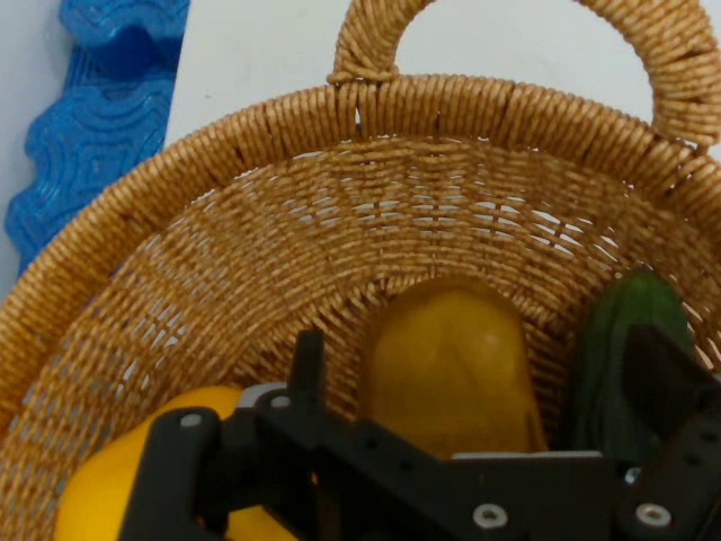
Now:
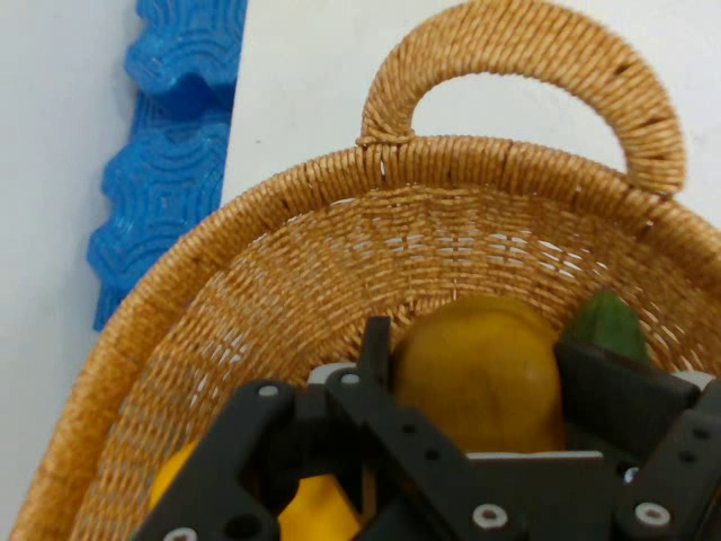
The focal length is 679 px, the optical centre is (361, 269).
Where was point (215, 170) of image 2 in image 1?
[157, 131]
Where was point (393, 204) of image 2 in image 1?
[367, 161]
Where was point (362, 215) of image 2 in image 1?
[329, 174]
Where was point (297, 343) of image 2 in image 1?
[247, 324]
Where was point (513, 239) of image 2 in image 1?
[502, 208]
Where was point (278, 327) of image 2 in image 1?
[225, 305]
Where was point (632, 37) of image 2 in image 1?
out of view
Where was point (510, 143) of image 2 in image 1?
[513, 85]
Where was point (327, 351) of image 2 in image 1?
[282, 334]
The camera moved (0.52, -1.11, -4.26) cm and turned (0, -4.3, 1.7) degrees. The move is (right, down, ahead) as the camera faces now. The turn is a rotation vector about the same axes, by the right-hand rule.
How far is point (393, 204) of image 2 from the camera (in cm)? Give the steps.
Match in image 1: (367, 161)
Lens distortion: small
With the camera's turn undone = (367, 161) rotated by (0, 4.3, -1.7) degrees = (415, 160)
Disparity in y = 160 - 204 = -44 px
Pixels from centre = 160 - 269 = -109 px
Depth = (focal length * move down - pixels from centre * move ahead) / disparity = (679 * (-1.11) - (-109) * (-4.26)) / (-44) = (-753.69 - 464.34) / (-44) = -1218.03 / (-44) = 27.7 cm
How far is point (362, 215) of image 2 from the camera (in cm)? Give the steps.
Match in image 1: (329, 174)
Lens distortion: small
With the camera's turn undone = (329, 174) rotated by (0, 4.3, -1.7) degrees = (377, 174)
Disparity in y = 174 - 215 = -41 px
Pixels from centre = 174 - 269 = -95 px
Depth = (focal length * move down - pixels from centre * move ahead) / disparity = (679 * (-1.11) - (-95) * (-4.26)) / (-41) = (-753.69 - 404.7) / (-41) = -1158.39 / (-41) = 28.3 cm
